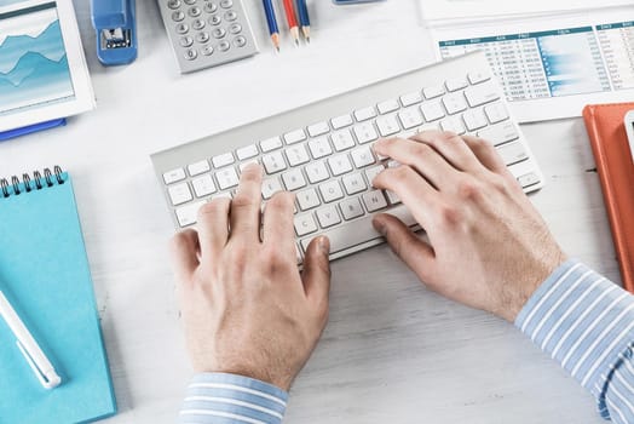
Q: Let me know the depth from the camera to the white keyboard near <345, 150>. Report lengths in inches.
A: The white keyboard near <345, 150> sits about 30.1 inches away.
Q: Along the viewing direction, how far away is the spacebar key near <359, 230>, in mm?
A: The depth is 753 millimetres.
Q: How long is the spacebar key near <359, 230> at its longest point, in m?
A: Somewhere around 0.088 metres.
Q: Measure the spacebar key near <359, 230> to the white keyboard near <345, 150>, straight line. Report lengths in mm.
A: My estimate is 65 millimetres.
